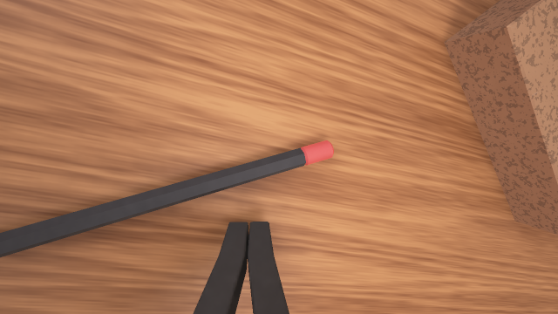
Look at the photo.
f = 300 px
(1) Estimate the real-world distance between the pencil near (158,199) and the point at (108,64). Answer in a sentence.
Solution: The distance separating the pencil near (158,199) and the point at (108,64) is roughly 0.052 m.
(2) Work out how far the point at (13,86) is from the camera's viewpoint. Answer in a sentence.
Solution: The point at (13,86) appears at a camera distance of 0.101 m.
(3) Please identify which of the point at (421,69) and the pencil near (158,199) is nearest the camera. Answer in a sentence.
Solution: Of the two, the point at (421,69) and the pencil near (158,199), the one nearest the camera is the pencil near (158,199).
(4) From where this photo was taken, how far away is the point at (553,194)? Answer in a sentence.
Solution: In this image, the depth of the point at (553,194) is roughly 0.154 m.
